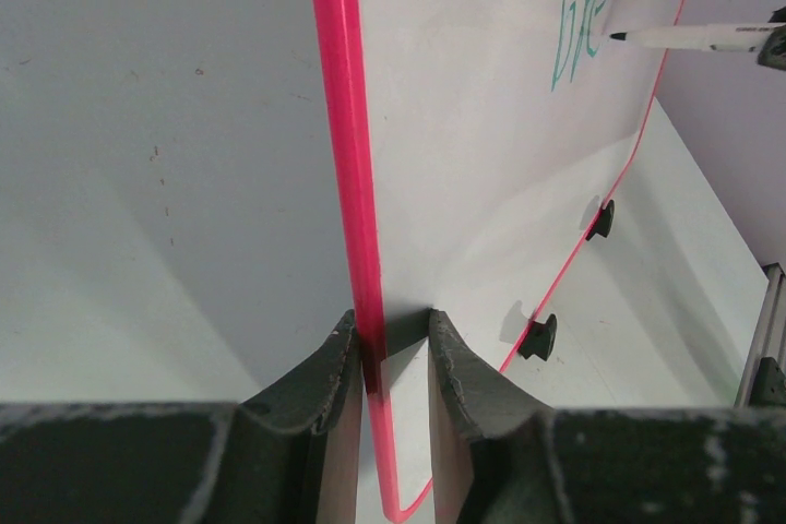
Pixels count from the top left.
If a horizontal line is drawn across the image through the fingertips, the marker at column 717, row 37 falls above it.
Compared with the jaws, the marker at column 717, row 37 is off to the right.
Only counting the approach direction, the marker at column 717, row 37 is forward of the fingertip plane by 4.2 in.
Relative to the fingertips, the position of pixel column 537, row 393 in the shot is lower.
